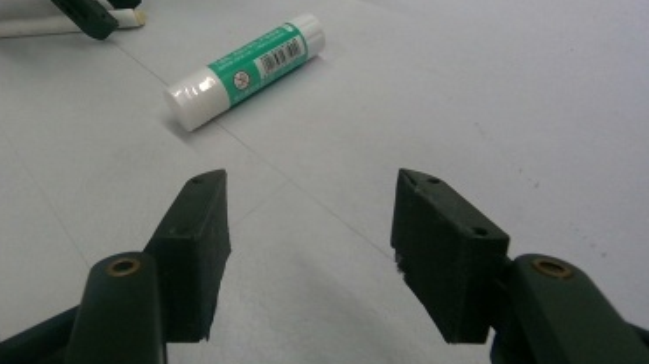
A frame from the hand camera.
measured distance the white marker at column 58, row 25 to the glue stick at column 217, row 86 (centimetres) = 18
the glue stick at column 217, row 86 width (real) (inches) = 1
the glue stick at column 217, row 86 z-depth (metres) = 0.20
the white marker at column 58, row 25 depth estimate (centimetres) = 29
